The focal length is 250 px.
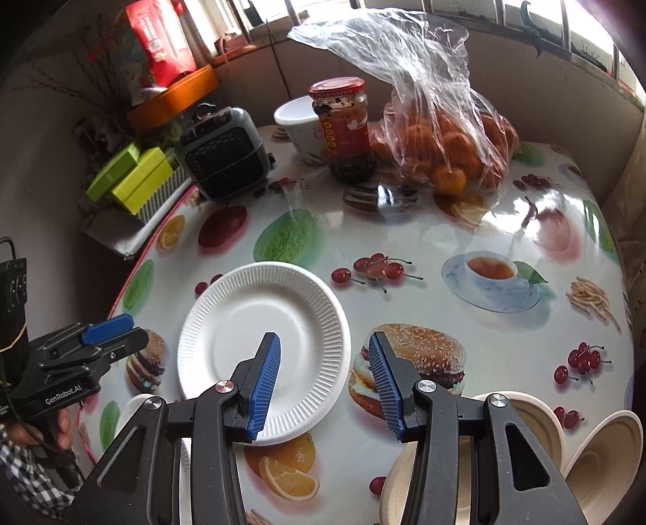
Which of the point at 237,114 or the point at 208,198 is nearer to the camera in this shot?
the point at 237,114

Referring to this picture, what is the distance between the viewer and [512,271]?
0.654 feet

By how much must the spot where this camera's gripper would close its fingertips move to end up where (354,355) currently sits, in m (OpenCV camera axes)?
(0.025, 0.031, 0.072)

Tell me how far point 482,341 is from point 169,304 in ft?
1.175

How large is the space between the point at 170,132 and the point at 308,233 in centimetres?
51.9

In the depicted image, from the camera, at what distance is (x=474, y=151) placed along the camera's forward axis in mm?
221

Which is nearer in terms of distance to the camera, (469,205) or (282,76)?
(469,205)

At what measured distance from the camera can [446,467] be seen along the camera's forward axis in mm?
42

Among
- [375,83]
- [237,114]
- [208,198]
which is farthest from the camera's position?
[375,83]

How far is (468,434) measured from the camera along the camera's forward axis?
62mm

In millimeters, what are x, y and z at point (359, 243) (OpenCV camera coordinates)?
(39, -34, 261)

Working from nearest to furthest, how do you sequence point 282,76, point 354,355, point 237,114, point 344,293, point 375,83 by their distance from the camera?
point 354,355 → point 344,293 → point 237,114 → point 375,83 → point 282,76

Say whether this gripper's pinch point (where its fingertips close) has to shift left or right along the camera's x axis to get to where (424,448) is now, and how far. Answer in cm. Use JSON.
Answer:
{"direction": "right", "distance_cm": 2.6}

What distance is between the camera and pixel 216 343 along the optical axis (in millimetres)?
230

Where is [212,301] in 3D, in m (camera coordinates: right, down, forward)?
(-0.118, 0.027, 0.247)

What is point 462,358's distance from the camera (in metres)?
0.176

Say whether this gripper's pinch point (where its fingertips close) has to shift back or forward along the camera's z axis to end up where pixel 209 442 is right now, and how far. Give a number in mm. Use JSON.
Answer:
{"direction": "back", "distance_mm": 79}

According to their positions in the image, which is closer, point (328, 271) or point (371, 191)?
point (328, 271)

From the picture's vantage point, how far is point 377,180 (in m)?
0.310

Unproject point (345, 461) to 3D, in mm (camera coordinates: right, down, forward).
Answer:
(18, 145, 156)

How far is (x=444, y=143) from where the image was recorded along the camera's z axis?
0.233 meters

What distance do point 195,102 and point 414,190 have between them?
0.567 m

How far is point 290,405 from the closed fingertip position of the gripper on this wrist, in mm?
98

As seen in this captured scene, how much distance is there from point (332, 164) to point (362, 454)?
1.059ft

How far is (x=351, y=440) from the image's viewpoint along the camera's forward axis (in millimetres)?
164

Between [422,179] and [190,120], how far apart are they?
57.4 cm

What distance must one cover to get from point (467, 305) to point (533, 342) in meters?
0.078
